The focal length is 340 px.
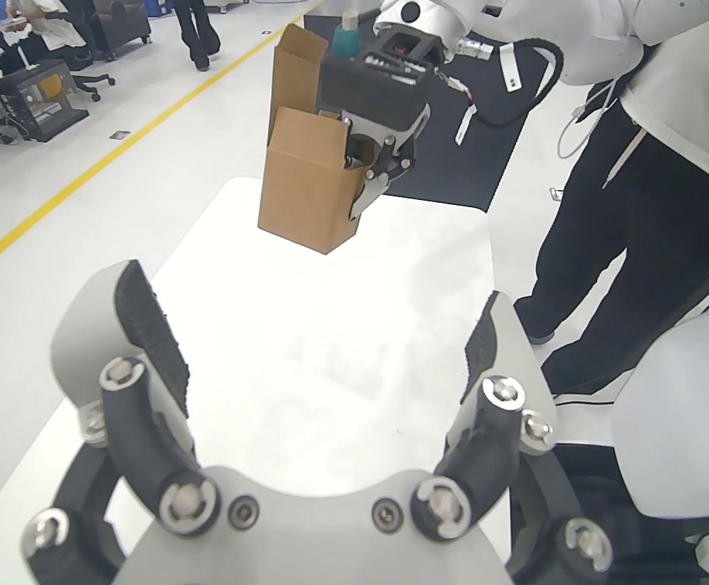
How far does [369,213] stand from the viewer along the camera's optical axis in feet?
2.368

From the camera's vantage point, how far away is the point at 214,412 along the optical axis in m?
0.444

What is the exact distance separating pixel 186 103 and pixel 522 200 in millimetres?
2620

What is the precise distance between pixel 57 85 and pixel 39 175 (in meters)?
0.897

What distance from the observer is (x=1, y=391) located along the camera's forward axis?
1.033 metres

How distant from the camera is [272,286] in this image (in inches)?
23.14

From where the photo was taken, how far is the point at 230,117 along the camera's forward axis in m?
2.442

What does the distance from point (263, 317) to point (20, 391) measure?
1.194 m

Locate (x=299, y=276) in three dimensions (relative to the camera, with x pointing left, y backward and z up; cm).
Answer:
(9.8, -60.3, 2.8)

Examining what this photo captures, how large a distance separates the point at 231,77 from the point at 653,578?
3.887 m

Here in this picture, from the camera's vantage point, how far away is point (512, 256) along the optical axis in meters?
1.650

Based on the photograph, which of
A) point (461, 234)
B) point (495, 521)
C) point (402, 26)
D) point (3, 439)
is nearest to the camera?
point (402, 26)

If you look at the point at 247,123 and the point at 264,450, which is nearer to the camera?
the point at 264,450

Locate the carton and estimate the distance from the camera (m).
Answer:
(305, 188), 0.302 m

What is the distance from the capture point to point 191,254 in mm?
626

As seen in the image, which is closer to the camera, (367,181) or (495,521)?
(367,181)

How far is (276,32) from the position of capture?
4.008 m

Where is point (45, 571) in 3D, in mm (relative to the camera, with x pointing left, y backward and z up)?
(60, -56, -55)
